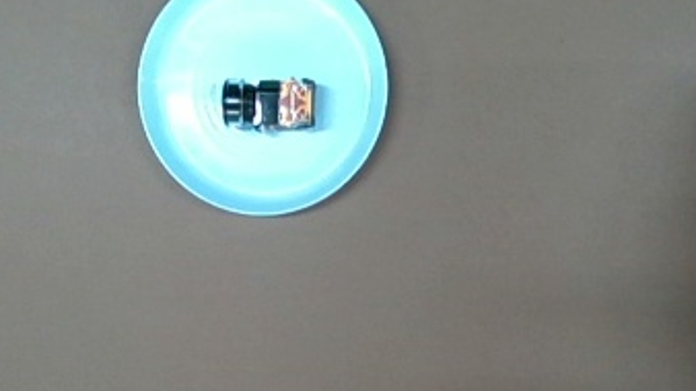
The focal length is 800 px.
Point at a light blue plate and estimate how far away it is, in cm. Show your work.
Position in the image: (256, 17)
Edges: (138, 87), (388, 87)
Size in pixels = 388 - 138 = 250 px
Physical size: about 18.4 cm
Distance from the camera = focal length * physical size / size in pixels = 800 * 18.4 / 250 = 58.9 cm
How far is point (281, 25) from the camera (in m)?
0.589
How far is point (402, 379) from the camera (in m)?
0.625
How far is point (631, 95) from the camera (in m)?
0.587
